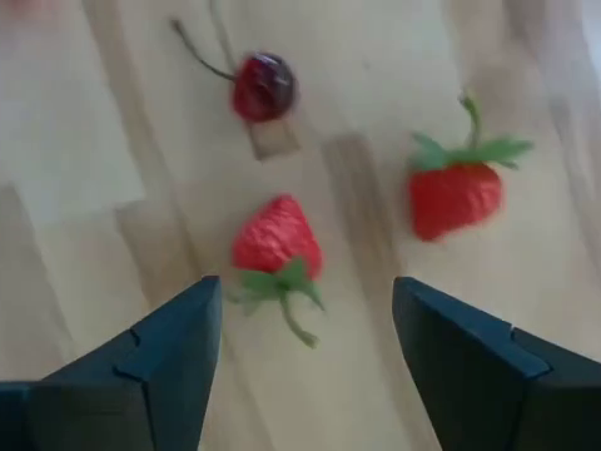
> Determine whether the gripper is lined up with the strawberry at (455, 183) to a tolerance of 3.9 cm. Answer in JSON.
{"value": false}
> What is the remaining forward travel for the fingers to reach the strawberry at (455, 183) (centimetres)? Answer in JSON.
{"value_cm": 4.2}
